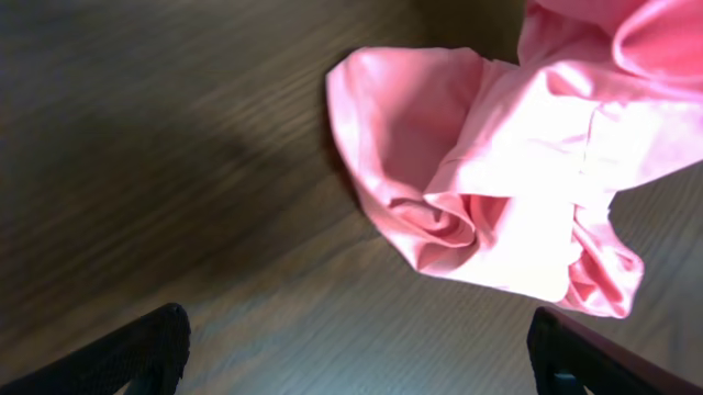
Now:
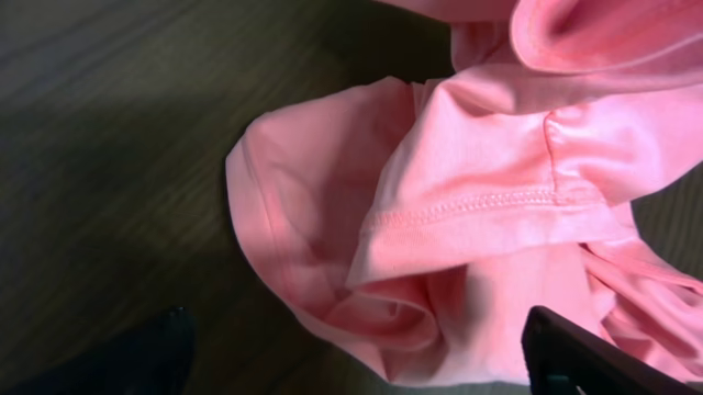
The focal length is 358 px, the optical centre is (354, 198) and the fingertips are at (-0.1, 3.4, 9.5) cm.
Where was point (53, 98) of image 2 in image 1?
out of view
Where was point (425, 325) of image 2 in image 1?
[460, 232]
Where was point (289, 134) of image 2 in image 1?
[381, 70]
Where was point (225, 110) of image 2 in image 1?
[327, 35]
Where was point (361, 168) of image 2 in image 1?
[429, 113]
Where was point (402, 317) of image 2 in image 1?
[442, 224]
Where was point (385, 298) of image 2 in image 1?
[440, 205]
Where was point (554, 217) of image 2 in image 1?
[572, 182]
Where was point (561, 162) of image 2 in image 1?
[592, 144]
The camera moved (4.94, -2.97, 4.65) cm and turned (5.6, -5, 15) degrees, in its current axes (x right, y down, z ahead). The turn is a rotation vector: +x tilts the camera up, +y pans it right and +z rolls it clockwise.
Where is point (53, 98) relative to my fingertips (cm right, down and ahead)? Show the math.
Same point in image 1: out of view, so can't triangulate
Estimated depth ≈ 18.5 cm
Right of the camera ≈ -15.8 cm
Down from the camera ≈ -5.3 cm
From the fingertips = (right, down, depth) - fingertips = (-15.8, -5.3, 18.5) - (-0.1, 3.4, 9.5) = (-15.7, -8.7, 9.0) cm
Between the fingers? no
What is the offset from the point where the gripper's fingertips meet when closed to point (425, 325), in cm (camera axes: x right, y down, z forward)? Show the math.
Same point in image 1: (460, 232)
Lens distortion: small
Without the rotation = (460, 232) rotated by (-5.6, 5, -15) degrees = (506, 235)
Parallax in y = 235 - 325 = -90 px
Pixels from centre = 235 - 198 = 37 px
Depth = (focal length · move down - pixels from centre · move ahead) / parallax = (358 · (-2.97) - 37 · 4.65) / (-90) = (-1063.26 - 172.05) / (-90) = -1235.31 / (-90) = 13.7 cm
Right of the camera = (x - centre x) · depth / focal length = (425 - 354) · 13.7 / 358 = 2.7 cm
Down from the camera = (y - centre y) · depth / focal length = (325 - 198) · 13.7 / 358 = 4.9 cm
From the fingertips = (right, down, depth) - fingertips = (2.7, 4.9, 13.7) - (-0.1, 3.4, 9.5) = (2.8, 1.5, 4.2) cm
Between the fingers? no
